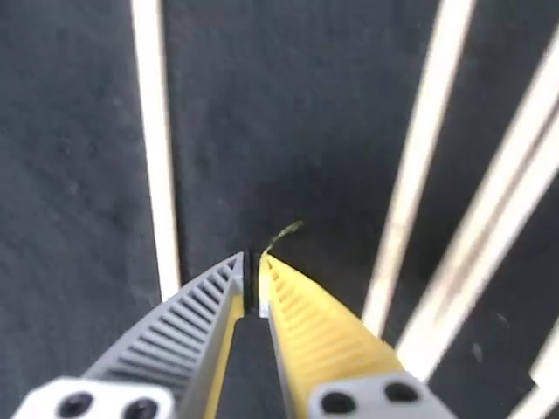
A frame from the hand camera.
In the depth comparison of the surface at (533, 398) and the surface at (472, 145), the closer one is the surface at (472, 145).
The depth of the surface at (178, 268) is 5.0 in.
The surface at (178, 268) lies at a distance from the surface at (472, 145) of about 3.7 in.
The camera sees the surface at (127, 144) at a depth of 4.4 in.
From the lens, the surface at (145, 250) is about 4.8 in away.
